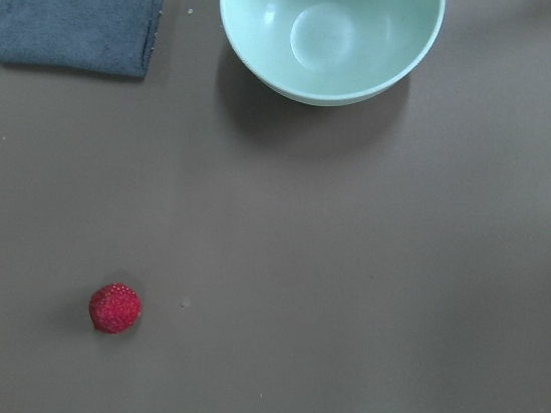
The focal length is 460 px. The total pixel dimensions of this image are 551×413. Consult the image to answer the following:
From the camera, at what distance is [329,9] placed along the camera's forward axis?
323 millimetres

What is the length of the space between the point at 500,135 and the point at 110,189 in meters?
0.270

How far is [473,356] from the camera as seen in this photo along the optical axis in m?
0.294

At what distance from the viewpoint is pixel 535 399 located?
0.287 m

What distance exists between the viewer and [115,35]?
1.086 ft

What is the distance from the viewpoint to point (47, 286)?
32.3 cm

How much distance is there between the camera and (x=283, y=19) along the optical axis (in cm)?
32.1

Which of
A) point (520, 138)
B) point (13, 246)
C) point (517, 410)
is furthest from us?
point (13, 246)

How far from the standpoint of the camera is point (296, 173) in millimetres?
318

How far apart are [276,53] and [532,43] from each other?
17.8cm

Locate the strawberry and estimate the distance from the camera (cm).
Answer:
(115,308), 28.8 cm

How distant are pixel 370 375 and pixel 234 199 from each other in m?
0.145

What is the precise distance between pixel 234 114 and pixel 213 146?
27mm

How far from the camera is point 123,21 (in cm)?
33.2

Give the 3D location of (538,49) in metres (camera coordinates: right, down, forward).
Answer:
(0.182, -0.109, 0.315)

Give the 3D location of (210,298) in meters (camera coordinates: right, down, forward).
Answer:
(-0.043, 0.061, 0.312)

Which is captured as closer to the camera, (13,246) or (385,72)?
(385,72)
